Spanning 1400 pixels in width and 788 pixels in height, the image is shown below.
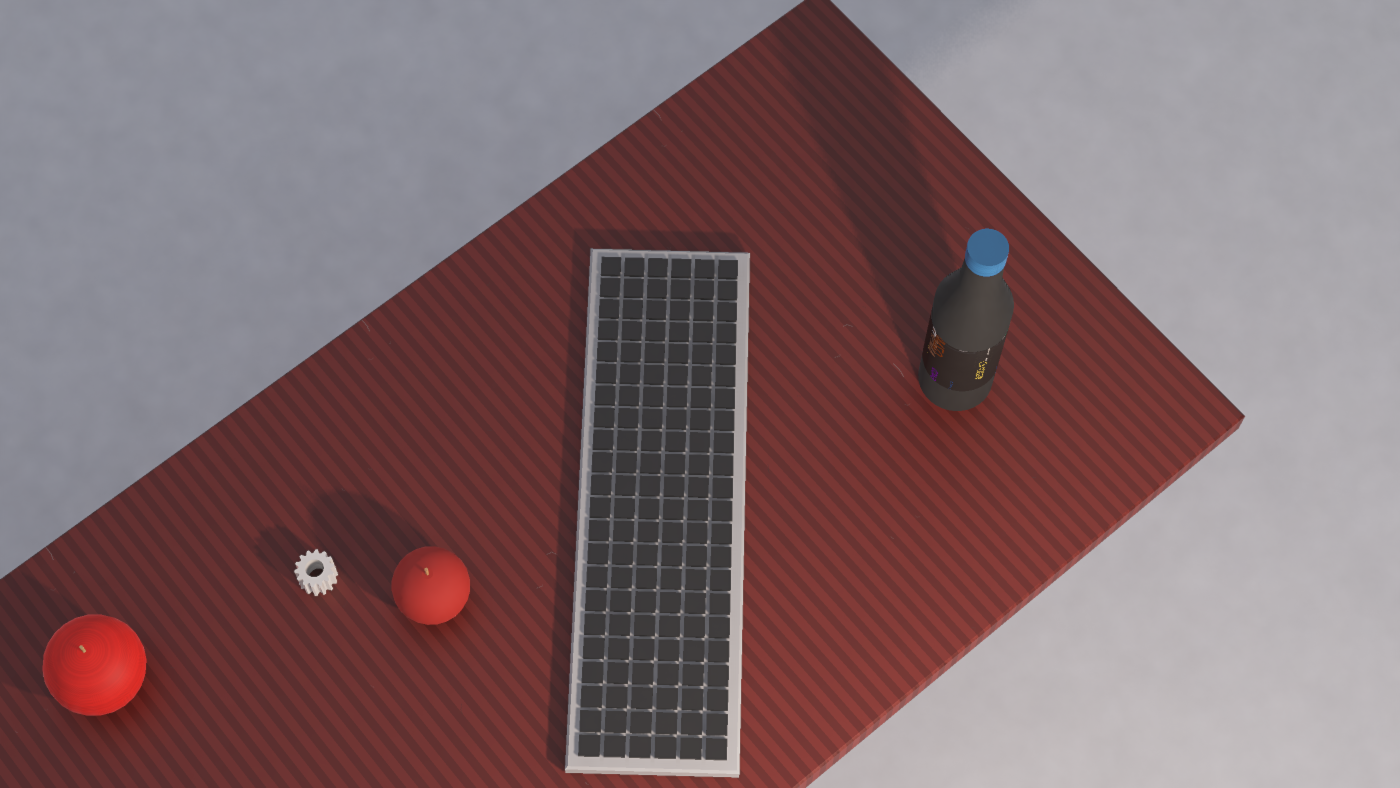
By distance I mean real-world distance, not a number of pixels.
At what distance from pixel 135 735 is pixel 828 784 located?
2.718 ft

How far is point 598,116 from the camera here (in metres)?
2.74

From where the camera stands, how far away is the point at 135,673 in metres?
1.81

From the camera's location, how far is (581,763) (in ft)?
5.96

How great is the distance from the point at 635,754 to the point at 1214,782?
2.790ft

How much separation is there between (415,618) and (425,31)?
111.1 cm

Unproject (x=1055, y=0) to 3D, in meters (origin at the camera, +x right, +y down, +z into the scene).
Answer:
(0.409, -0.453, 2.803)

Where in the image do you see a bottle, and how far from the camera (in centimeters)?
(968,326), 181.0 centimeters

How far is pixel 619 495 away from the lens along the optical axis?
6.235 feet

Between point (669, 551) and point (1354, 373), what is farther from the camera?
point (1354, 373)

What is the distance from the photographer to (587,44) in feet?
9.11

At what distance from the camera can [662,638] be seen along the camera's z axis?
185.5 cm

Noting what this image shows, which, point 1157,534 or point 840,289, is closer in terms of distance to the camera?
point 840,289

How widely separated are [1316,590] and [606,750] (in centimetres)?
100.1

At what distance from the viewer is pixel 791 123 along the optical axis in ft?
6.72

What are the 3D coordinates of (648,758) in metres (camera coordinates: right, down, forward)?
(-0.038, 0.272, 1.818)

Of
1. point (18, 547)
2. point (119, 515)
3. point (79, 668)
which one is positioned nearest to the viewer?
point (79, 668)

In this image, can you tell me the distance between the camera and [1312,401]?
102.60 inches
